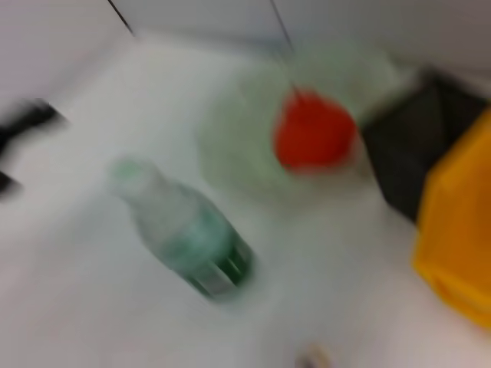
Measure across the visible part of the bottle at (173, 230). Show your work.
True size: about 5.6 cm
Opposite edges: (154, 254), (202, 194)
Size in the image = sqrt((202 - 154)^2 + (254 - 194)^2) = 77 px
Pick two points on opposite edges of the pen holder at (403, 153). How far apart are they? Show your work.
True size: about 10.1 cm
Opposite edges: (380, 187), (450, 78)
Size in the image = sqrt((450 - 380)^2 + (187 - 78)^2) = 130 px
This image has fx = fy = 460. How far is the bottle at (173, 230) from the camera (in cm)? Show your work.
Distance from the camera = focal length * true size / size in the image = 460 * 5.6 / 77 = 33.5 cm
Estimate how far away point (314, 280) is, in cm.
38.8
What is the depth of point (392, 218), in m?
0.395
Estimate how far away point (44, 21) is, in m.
0.808
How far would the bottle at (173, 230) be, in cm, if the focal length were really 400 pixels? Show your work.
Distance from the camera = focal length * true size / size in the image = 400 * 5.6 / 77 = 29.1 cm
